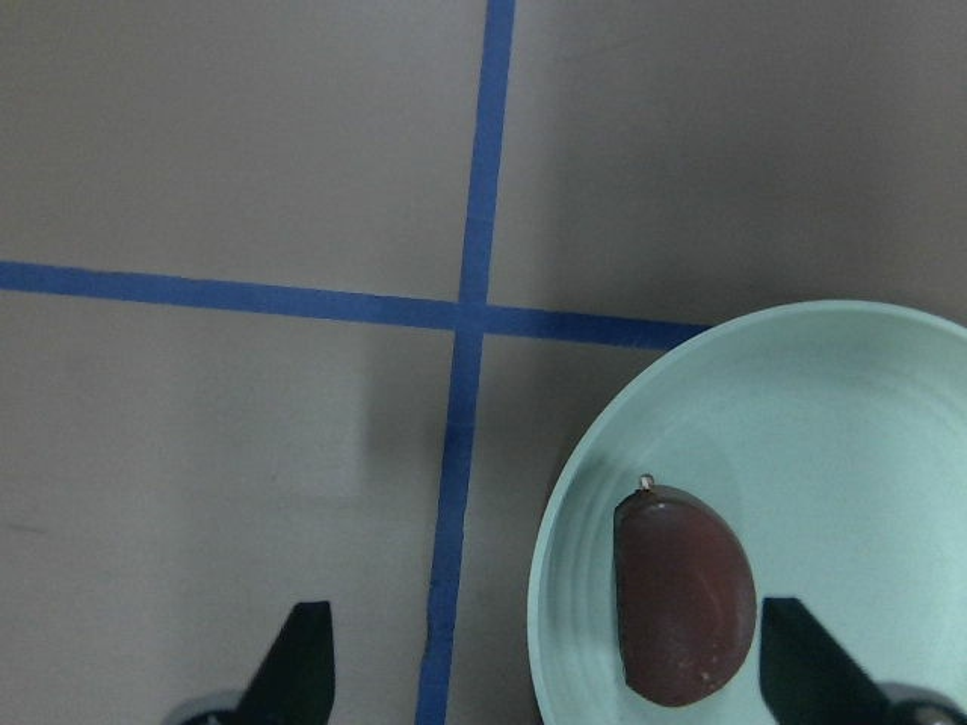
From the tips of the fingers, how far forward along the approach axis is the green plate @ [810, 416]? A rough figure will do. The green plate @ [810, 416]: 8cm.
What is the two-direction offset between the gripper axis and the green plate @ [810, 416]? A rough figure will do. Move 10cm right and 3cm up.
